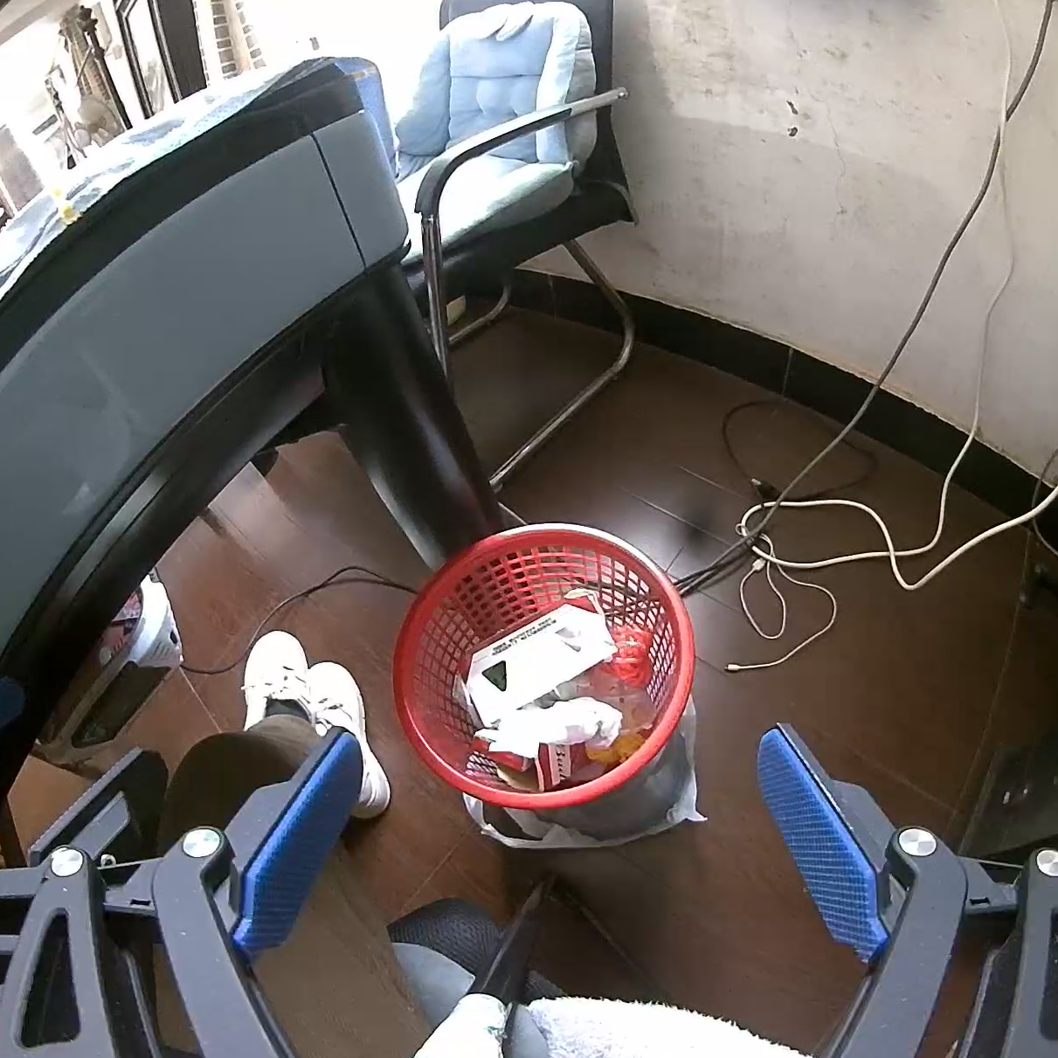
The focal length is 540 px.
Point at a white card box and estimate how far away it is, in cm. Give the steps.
Pixel: (539, 660)
Opposite edges: (467, 700), (605, 618)
Size in the image = sqrt((605 - 467)^2 + (700 - 618)^2) = 161 px
True size: about 12.5 cm
Distance from the camera = focal length * true size / size in the image = 540 * 12.5 / 161 = 41.9 cm
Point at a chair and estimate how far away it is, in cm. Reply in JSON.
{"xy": [508, 166], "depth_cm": 64.8}
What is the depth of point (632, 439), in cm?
99.8
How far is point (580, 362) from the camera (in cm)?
112.8
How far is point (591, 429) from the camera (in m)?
1.023
